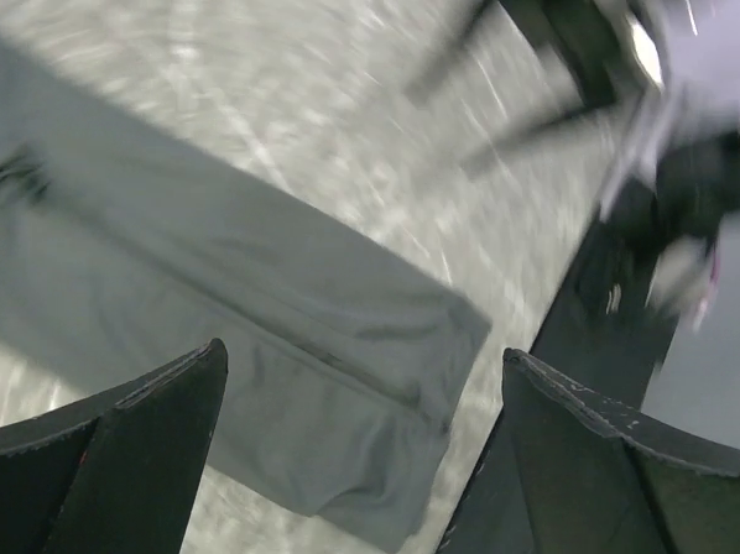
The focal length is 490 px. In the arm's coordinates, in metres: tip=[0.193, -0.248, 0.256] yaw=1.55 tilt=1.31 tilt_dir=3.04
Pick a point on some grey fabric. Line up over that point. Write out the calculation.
Grey fabric: pixel (154, 250)
Going straight down, the gripper lands at: (288, 449)
Offset right in the picture ≈ -0.121 m
Offset up in the picture ≈ 0.148 m
Picture right, in the arm's axes = (cos(yaw), sin(yaw)) = (cos(1.55), sin(1.55)) = (0.021, 1.000)
Picture up, in the arm's axes = (-sin(yaw), cos(yaw)) = (-1.000, 0.021)
Move = offset right · picture right + offset up · picture up = -0.121 · (0.021, 1.000) + 0.148 · (-1.000, 0.021) = (-0.151, -0.118) m
Target = tip + move = (0.193, -0.248) + (-0.151, -0.118) = (0.042, -0.366) m
Length of the move = √((-0.151)² + (-0.118)²) = 0.192 m
Already lined up (within 0.02 m)? 0.192 ≥ 0.02, so no
